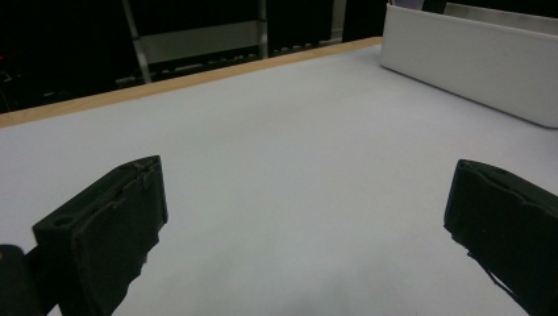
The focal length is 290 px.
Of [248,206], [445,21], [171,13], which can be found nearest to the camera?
[248,206]

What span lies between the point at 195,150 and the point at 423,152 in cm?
23.4

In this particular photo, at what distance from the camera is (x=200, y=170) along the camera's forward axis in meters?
0.27

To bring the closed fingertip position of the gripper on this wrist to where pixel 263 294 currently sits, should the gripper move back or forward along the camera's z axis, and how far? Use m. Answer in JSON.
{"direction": "forward", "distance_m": 0.061}

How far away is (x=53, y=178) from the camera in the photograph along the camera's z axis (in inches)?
10.17

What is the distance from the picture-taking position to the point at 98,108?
36.7 centimetres

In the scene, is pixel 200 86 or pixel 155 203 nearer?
pixel 155 203

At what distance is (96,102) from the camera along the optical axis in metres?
0.41

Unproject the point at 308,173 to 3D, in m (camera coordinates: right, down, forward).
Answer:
(0.027, 0.014, 0.266)

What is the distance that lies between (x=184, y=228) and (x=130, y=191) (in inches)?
6.04

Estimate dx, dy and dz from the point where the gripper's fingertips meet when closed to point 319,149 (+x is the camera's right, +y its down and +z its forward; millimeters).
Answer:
(32, -17, 181)

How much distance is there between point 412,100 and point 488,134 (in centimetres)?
10.1

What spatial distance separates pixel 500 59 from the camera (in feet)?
1.09

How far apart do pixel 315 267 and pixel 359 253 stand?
3.4cm

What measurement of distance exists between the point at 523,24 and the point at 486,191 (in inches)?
17.50

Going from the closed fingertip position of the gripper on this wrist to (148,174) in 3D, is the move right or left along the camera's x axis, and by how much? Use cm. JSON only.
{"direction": "left", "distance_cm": 4.6}

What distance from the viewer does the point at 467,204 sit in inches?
3.26

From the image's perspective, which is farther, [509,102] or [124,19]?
[124,19]

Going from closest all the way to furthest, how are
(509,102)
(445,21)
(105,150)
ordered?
(105,150) → (509,102) → (445,21)

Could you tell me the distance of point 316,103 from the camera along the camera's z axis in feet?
1.24

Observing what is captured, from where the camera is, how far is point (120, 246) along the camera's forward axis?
0.219ft

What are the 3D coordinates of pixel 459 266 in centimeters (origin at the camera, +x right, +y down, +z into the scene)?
(12.1, 7.2, 18.9)

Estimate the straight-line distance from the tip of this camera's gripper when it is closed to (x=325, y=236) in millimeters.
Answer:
110

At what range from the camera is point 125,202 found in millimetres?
69

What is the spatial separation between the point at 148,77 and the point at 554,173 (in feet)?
5.62

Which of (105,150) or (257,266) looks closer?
(257,266)

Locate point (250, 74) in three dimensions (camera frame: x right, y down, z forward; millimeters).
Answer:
(-46, -135, 461)
